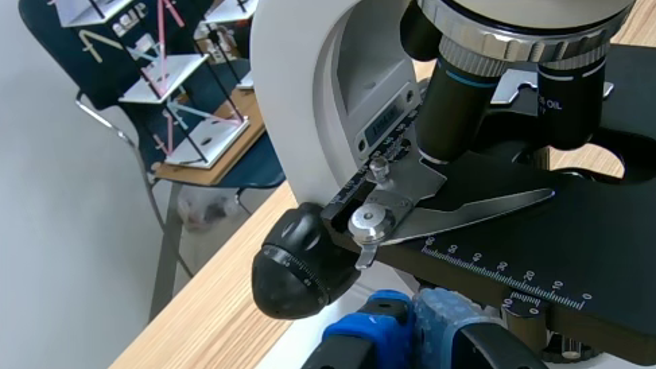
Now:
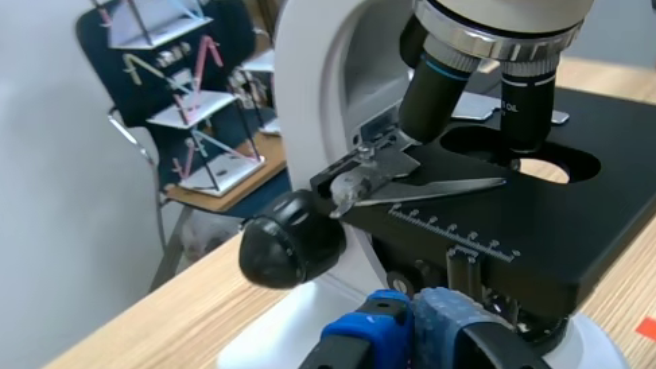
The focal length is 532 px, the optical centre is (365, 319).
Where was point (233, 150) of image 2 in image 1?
[213, 115]
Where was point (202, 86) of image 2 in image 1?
[167, 52]
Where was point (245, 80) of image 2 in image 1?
[210, 30]
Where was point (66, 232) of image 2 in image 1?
[62, 230]
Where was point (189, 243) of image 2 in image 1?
[186, 214]
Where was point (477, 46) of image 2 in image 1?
[513, 49]
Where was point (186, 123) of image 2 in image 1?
[159, 96]
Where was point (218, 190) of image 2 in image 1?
[207, 162]
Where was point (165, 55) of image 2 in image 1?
[120, 20]
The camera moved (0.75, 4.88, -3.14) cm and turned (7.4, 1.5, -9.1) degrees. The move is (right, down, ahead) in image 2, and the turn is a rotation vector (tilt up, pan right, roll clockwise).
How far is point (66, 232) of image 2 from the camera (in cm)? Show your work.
Match in image 1: (62, 230)
Lens distortion: small
Corrected for the turn = (62, 230) rotated by (-7.4, -1.5, 9.1) degrees = (62, 251)
Parallax in y = 251 − 232 = 19 px
Pixels from centre = 251 − 319 = -68 px
Depth = (focal length × move down − pixels from centre × move ahead) / parallax = (532 × 4.88 − (-68) × (-3.14)) / 19 = (2596.16 − 213.52) / 19 = 2382.64 / 19 = 125.4 cm
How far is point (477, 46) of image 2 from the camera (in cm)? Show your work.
Match in image 1: (513, 49)
Lens distortion: small
Corrected for the turn = (513, 49) rotated by (-7.4, -1.5, 9.1) degrees = (524, 155)
Parallax in y = 155 − 46 = 109 px
Pixels from centre = 155 − 319 = -164 px
Depth = (focal length × move down − pixels from centre × move ahead) / parallax = (532 × 4.88 − (-164) × (-3.14)) / 109 = (2596.16 − 514.96) / 109 = 2081.2 / 109 = 19.1 cm
